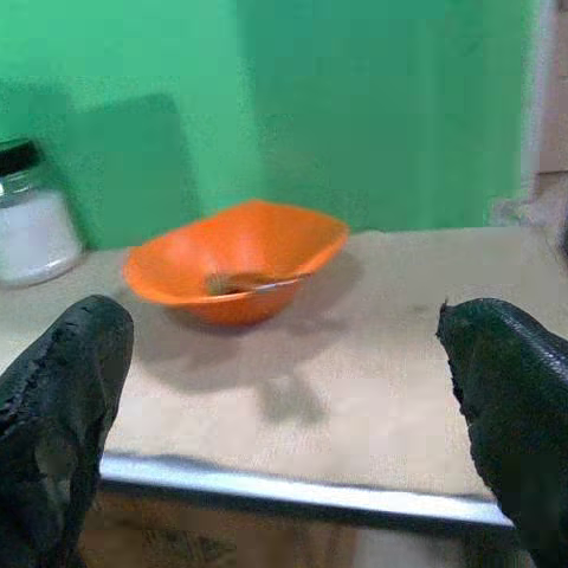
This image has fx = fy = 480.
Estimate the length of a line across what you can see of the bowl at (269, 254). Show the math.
Physical size ≈ 16.7 cm
Endpoints: (152, 301), (345, 224)
Size in the image = sqrt((345 - 152)^2 + (301 - 224)^2) = 208 px
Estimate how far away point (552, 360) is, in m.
0.071
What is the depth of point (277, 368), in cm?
34.0
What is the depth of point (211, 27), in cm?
45.5
